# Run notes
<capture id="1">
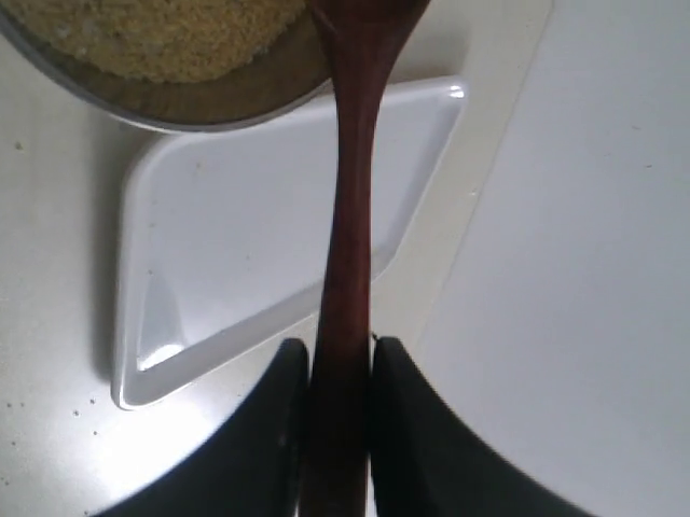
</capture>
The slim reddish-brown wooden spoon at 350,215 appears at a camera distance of 4 in.
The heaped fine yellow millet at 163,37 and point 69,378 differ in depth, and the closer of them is the heaped fine yellow millet at 163,37.
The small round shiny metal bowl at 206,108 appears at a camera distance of 6 in.
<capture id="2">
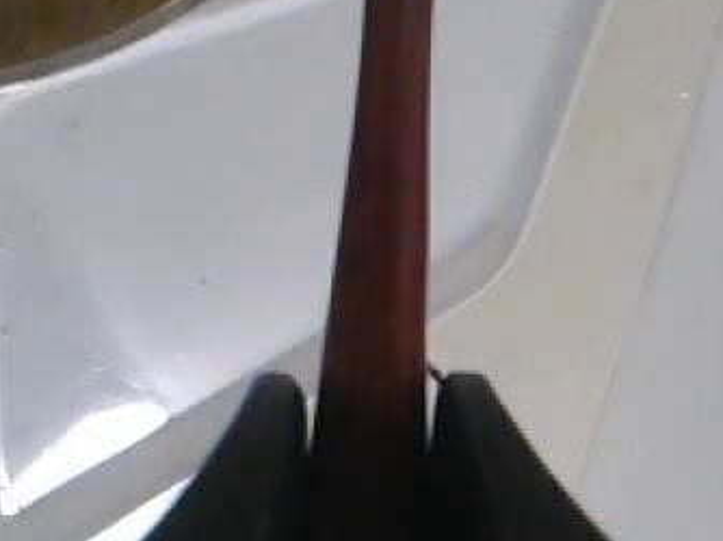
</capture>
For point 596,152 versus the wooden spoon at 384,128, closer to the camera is the wooden spoon at 384,128.
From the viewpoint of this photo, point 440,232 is 17 in away.
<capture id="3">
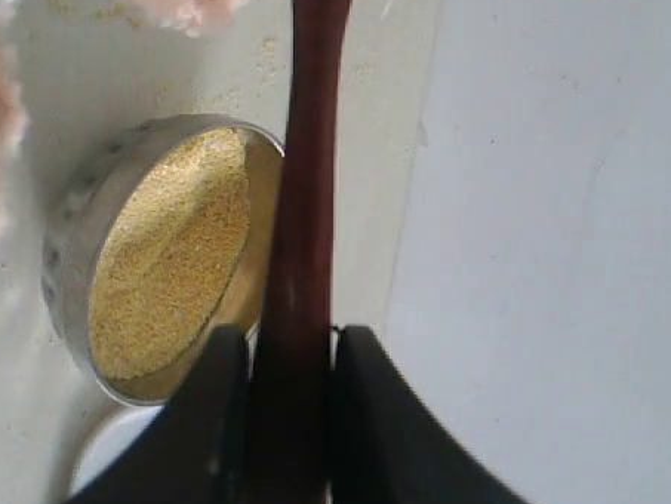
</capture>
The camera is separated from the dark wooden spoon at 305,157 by 4 in.
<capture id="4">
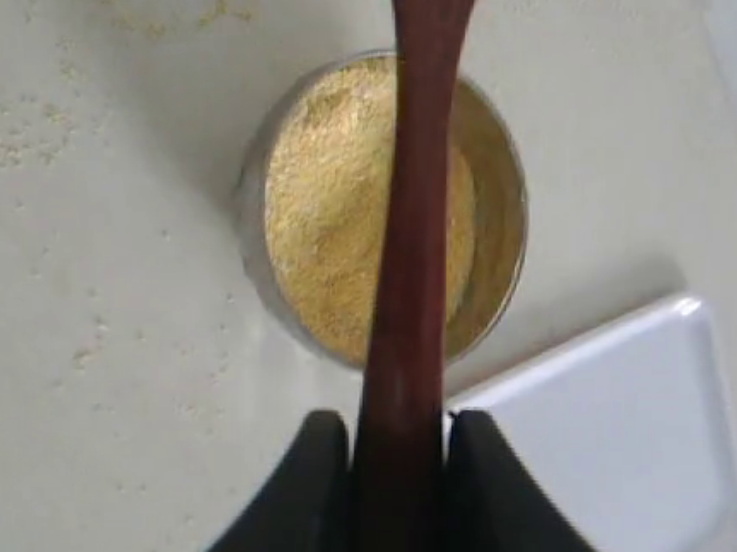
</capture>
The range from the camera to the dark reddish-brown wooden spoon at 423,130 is 4 in.
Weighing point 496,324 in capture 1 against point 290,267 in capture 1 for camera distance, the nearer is point 290,267 in capture 1.
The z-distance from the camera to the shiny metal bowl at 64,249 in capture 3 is 12 in.
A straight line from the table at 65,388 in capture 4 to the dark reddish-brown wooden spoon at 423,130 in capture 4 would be 10 in long.
